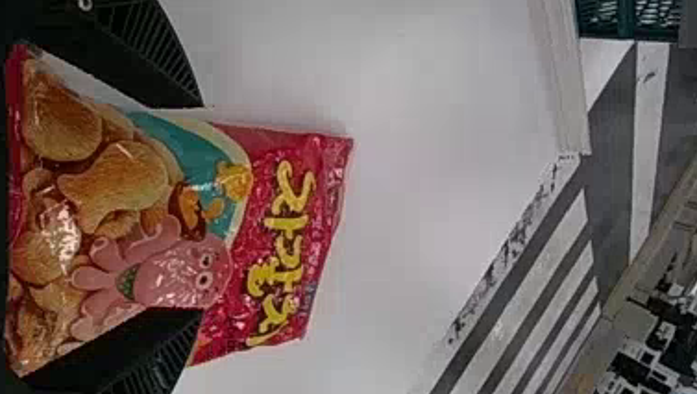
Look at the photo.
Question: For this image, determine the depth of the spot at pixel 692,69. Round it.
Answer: around 159in

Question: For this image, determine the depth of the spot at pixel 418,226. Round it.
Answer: around 19in

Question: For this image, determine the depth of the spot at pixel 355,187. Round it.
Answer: around 15in

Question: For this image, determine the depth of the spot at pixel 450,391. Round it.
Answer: around 111in

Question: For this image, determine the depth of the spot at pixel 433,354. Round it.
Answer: around 96in

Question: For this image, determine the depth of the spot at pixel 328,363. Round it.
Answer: around 18in

